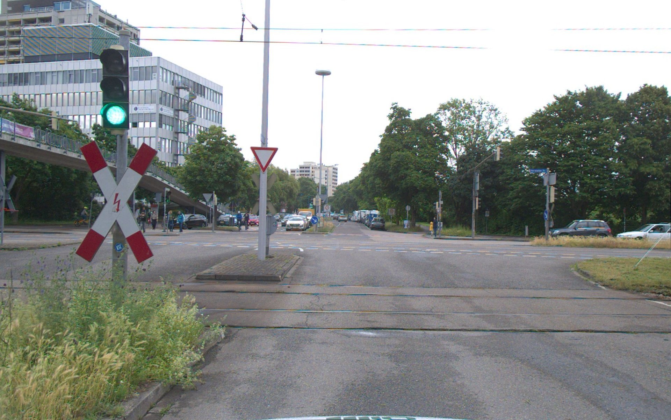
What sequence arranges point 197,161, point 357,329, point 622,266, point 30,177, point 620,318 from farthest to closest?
point 30,177 > point 197,161 > point 622,266 > point 620,318 > point 357,329

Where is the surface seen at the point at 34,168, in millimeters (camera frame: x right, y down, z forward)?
(-26773, -3133, 49213)

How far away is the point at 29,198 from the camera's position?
58.6 meters

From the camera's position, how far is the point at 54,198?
6169 cm

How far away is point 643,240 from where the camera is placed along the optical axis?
3140cm

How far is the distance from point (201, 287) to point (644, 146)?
48993 mm

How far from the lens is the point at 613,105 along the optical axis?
52704 mm

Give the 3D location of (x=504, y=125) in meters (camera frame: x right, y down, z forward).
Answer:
(19.61, -9.25, 67.61)

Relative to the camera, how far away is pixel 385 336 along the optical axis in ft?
24.1

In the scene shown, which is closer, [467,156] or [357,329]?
[357,329]

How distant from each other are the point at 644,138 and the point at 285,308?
5210 centimetres

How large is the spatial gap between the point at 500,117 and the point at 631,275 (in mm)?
54937

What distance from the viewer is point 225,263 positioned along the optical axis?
15.7 meters

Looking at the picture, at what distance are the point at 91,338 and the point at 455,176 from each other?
58.7 meters

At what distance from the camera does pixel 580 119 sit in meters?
54.1

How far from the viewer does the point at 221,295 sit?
35.2ft

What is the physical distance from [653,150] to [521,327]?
169 ft

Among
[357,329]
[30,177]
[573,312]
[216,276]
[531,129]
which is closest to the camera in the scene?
[357,329]

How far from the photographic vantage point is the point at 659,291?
13.1m

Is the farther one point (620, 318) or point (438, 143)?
point (438, 143)

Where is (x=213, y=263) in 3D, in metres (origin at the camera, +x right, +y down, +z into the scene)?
(-3.73, 1.57, 16.45)

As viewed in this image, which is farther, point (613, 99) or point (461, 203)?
point (461, 203)

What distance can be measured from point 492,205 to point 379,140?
16.0m
